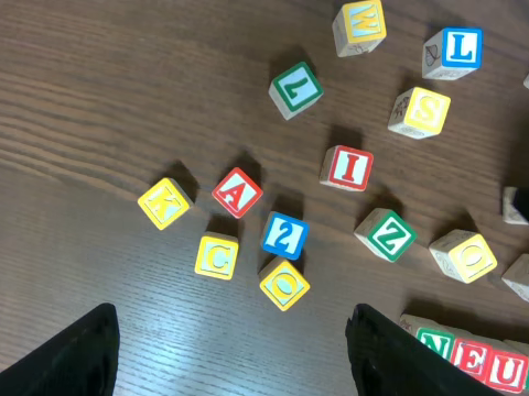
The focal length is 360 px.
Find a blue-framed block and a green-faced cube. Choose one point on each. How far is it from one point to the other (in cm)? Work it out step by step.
Blue-framed block: pixel (280, 249), depth ≈ 27.6 cm
Green-faced cube: pixel (295, 91), depth ≈ 27.4 cm
Offset in the image plane ≈ 12.1 cm
Depth offset = 27.6 − 27.4 = 0.2 cm
Distance = √(offset in the image plane² + depth offset²) = √(12.1² + 0.2²) = 12.1 cm
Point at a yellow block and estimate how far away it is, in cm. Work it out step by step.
Pixel: (165, 204)
Edges: (148, 215), (181, 189)
Span in pixels = √((181 − 148)² + (215 − 189)²) = 42 px
Real span ≈ 3.2 cm
Distance = focal length × real span ÷ span in pixels = 360 × 3.2 ÷ 42 = 27.4 cm
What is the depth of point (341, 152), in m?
0.275
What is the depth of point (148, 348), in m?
0.310
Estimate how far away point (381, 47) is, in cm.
30.2
